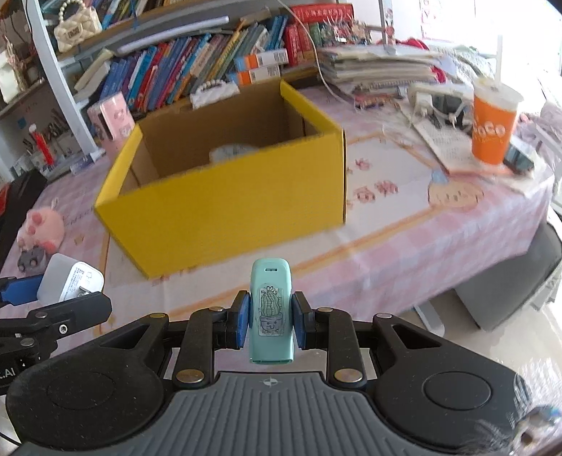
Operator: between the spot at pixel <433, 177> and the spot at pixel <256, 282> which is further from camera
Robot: spot at pixel <433, 177>
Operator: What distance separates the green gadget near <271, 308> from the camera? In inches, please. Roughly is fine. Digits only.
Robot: 5
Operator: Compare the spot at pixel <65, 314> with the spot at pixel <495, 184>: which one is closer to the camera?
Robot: spot at pixel <65, 314>
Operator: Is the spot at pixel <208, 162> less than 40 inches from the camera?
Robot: Yep
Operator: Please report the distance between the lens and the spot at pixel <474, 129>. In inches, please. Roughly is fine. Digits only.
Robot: 13
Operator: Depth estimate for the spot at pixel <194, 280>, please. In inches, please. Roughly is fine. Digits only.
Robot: 11
